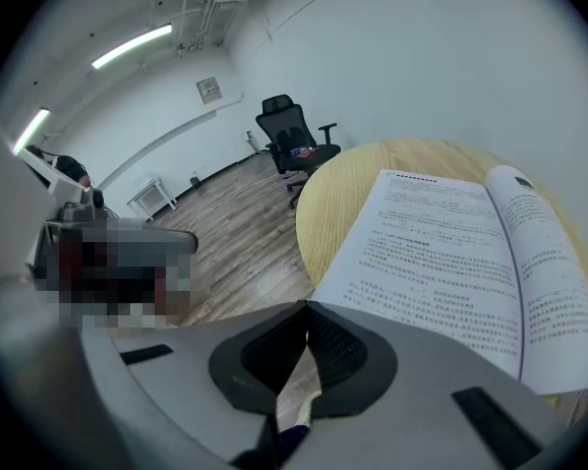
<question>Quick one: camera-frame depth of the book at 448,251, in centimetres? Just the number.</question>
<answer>10.1</answer>
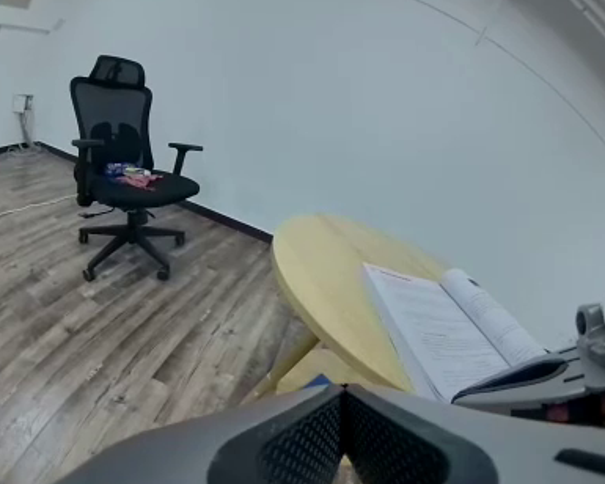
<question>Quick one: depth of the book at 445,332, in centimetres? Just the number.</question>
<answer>25.2</answer>
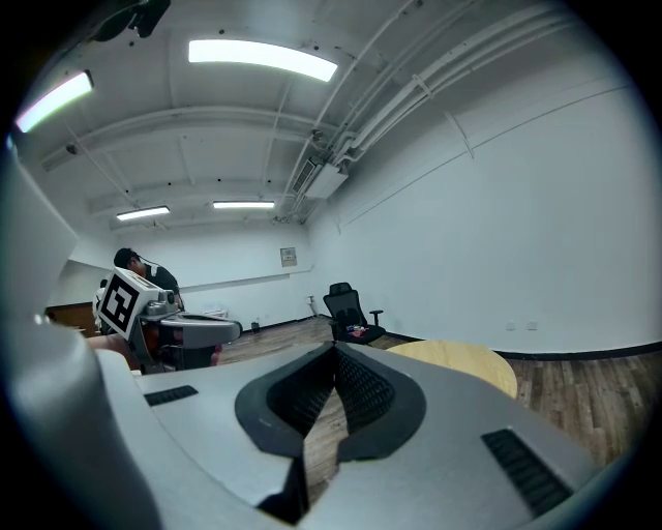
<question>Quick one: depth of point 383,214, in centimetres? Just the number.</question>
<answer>224.1</answer>
